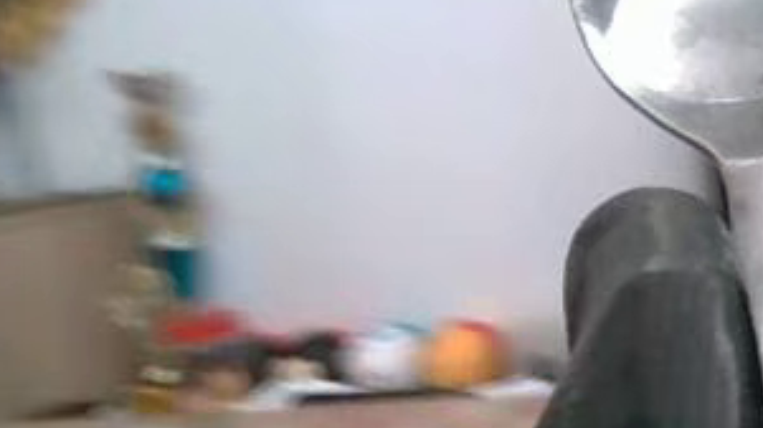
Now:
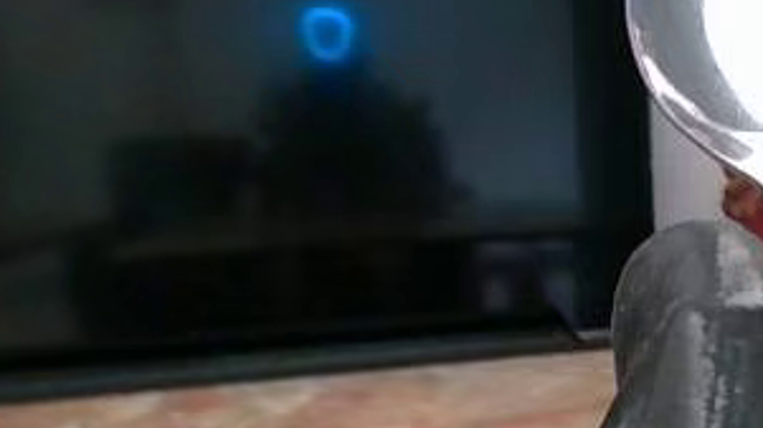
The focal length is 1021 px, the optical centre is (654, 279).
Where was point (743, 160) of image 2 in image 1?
moved
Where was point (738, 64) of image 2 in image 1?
moved
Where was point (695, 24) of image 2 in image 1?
moved
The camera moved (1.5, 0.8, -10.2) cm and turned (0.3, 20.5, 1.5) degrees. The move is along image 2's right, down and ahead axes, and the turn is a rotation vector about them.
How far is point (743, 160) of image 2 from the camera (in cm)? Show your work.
Match in image 1: it moved, so can't triangulate
Depth by eye ≈ 11.6 cm
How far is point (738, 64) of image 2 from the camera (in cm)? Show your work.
Match in image 1: it moved, so can't triangulate
Depth by eye ≈ 11.7 cm
